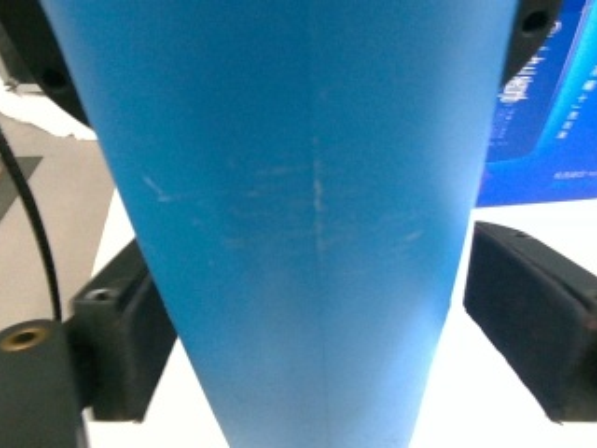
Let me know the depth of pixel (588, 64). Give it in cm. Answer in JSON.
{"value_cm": 24.6}

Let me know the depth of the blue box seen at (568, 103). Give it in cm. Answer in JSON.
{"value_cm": 26.3}

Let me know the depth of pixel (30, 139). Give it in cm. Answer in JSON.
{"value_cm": 162.3}

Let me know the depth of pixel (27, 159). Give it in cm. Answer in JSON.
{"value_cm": 151.6}

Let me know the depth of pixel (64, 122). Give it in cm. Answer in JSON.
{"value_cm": 166.7}

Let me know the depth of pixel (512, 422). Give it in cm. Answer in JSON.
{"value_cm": 19.4}

